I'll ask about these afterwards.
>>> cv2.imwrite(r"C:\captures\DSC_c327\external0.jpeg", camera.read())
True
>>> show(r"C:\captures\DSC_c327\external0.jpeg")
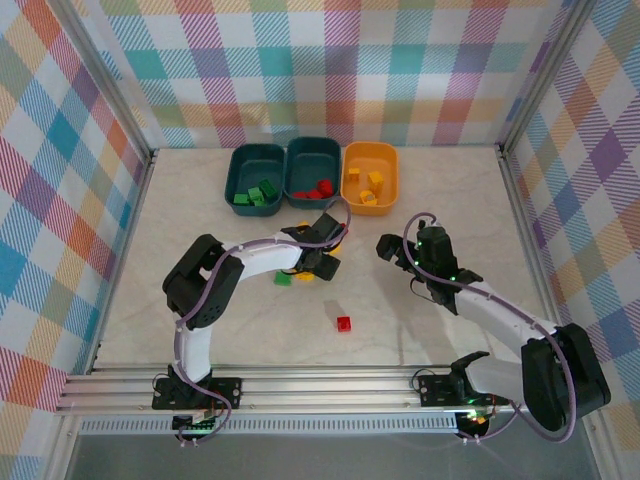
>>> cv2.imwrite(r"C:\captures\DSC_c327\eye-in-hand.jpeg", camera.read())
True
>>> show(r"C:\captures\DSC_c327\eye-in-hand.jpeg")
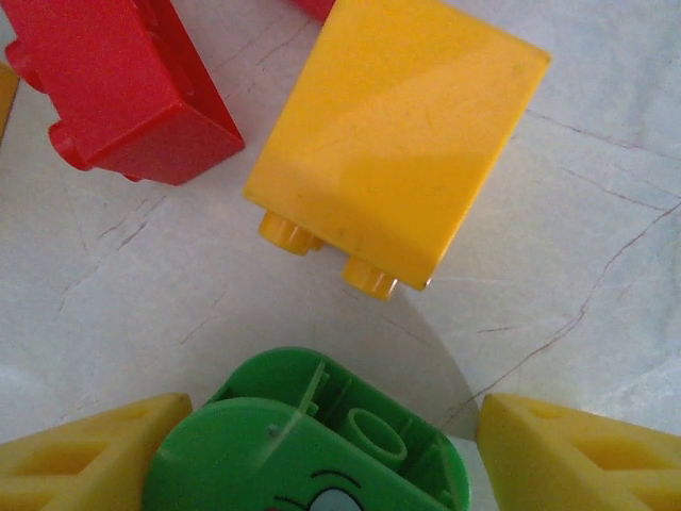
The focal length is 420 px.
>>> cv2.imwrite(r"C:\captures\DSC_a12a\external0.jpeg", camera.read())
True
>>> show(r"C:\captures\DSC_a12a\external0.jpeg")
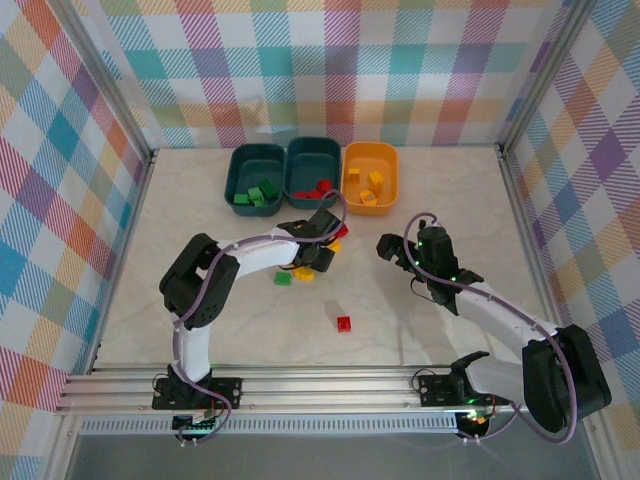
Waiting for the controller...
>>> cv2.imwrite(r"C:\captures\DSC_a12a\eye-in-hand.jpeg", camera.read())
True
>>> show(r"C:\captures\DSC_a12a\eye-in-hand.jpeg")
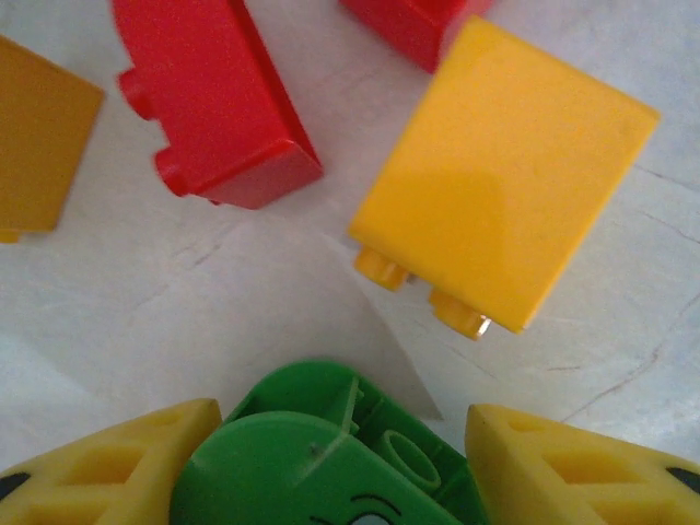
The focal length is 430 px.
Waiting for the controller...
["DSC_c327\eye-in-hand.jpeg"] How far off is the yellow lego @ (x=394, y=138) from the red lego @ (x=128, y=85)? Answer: roughly 4.2cm
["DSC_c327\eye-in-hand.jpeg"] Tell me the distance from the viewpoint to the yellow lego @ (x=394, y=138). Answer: Approximately 6.0cm.
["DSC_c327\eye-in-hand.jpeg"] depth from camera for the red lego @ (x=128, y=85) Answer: Maybe 6.4cm.
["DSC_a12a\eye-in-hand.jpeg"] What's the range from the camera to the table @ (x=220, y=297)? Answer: Estimated at 10.3cm.
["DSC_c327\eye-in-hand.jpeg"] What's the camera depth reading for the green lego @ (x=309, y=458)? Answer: The green lego @ (x=309, y=458) sits about 6.2cm away.
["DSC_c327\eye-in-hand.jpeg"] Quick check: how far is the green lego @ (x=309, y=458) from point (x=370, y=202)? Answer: Straight line: 3.9cm.
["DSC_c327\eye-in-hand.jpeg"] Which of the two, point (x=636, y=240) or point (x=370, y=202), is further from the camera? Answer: Point (x=636, y=240) sits farther back.
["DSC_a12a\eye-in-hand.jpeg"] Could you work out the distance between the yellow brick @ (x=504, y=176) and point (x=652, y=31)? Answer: Best guess: 6.0cm.
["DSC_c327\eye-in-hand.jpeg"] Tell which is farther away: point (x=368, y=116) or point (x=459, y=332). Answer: I'd go with point (x=459, y=332).
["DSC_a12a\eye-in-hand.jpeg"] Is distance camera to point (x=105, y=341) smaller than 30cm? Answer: yes
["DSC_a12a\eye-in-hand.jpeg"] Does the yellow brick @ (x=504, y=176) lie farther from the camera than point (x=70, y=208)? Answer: no
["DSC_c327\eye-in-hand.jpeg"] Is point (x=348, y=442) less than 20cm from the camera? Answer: yes
